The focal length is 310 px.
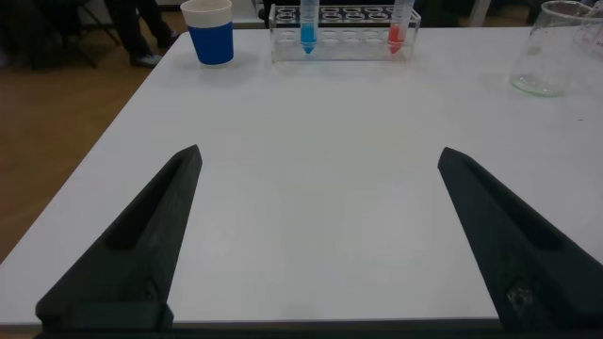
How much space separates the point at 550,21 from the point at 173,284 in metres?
0.519

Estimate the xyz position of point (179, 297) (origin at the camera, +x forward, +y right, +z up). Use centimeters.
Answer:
(22.7, -8.7, -9.7)

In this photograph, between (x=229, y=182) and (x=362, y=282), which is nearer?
(x=362, y=282)

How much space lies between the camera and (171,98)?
0.434 metres

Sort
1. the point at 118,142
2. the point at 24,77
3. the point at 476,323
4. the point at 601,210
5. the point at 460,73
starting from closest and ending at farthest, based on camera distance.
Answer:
the point at 476,323 → the point at 601,210 → the point at 118,142 → the point at 460,73 → the point at 24,77

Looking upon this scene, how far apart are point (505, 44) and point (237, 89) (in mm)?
506

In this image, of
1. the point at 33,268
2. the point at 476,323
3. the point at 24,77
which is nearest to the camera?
the point at 476,323

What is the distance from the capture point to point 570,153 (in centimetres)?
34.1

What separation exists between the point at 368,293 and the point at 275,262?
7.6cm

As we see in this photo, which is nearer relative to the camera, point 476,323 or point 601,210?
point 476,323

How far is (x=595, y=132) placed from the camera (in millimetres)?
366

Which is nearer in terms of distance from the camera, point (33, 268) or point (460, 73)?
point (33, 268)

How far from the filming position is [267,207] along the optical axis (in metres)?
0.288

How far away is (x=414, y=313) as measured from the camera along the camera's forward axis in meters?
0.217

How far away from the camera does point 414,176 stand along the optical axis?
12.45 inches

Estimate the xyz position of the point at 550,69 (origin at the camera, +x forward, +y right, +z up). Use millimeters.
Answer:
(406, 343, 134)

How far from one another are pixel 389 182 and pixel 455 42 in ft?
1.375

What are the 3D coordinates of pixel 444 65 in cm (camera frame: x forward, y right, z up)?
(50.3, 24.7, 17.2)

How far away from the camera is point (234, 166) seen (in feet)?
1.082

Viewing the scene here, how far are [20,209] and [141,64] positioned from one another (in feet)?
4.179

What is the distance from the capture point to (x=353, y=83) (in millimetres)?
463

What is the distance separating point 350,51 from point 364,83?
0.098 metres

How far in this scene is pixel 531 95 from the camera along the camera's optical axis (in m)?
0.431
